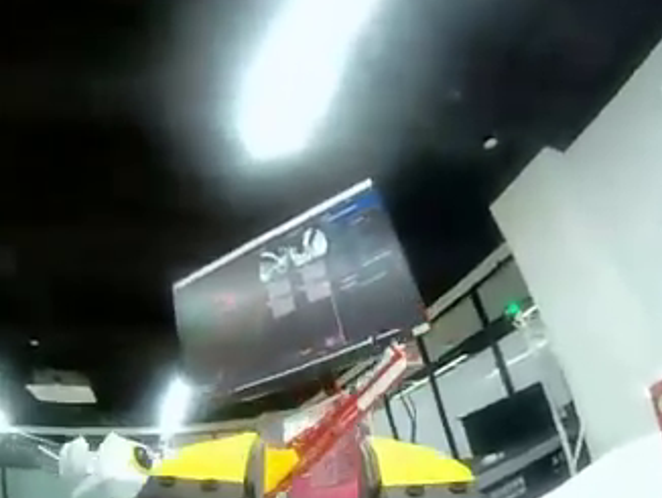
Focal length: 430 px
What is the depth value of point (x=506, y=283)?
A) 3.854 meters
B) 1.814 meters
A) 3.854 meters
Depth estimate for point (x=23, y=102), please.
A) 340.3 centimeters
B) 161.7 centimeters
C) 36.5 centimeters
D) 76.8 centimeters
B) 161.7 centimeters
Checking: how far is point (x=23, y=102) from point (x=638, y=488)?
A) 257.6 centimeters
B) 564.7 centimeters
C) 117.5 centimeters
A) 257.6 centimeters
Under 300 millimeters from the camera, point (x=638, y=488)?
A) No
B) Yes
A) No
